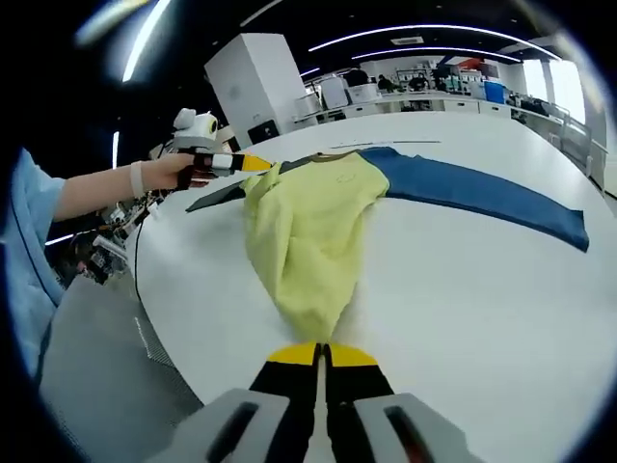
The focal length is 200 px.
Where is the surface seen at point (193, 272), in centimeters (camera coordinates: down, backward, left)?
(3.8, -27.1, 19.4)

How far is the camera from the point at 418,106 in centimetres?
336.5

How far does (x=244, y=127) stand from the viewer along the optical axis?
260.4 cm

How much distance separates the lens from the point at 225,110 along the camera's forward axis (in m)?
2.493

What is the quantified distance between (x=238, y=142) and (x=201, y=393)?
3.541 m

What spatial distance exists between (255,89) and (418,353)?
10.289 ft

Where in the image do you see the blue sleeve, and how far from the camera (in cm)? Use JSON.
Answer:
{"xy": [482, 197], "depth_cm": 18.4}

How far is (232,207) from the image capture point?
40.7 centimetres

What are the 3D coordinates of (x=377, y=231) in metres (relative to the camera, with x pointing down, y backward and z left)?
(-0.018, -0.208, -0.062)

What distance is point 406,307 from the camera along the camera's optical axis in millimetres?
132

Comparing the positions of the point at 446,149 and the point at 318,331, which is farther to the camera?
the point at 446,149

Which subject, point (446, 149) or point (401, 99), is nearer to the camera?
point (446, 149)

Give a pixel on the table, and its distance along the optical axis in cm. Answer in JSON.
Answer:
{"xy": [463, 309], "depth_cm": 11.1}

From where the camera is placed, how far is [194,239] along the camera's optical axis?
364mm

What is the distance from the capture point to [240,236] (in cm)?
29.4

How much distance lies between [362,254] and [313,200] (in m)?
0.125

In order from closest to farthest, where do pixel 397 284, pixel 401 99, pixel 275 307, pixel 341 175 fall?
pixel 397 284 < pixel 275 307 < pixel 341 175 < pixel 401 99

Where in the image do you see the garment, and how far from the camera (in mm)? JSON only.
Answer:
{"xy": [308, 231], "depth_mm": 216}

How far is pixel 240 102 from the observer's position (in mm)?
2311

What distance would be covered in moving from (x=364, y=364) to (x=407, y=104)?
16.872ft
